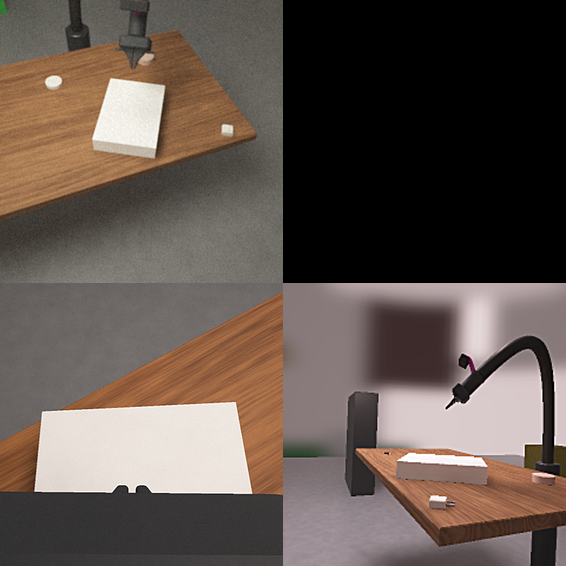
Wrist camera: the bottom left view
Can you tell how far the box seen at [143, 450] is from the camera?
About 12.4 in
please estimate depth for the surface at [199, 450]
About 12.3 in
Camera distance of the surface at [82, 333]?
About 48.2 in
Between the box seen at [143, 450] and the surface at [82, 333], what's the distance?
About 38.8 in
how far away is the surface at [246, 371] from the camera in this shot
About 16.0 in
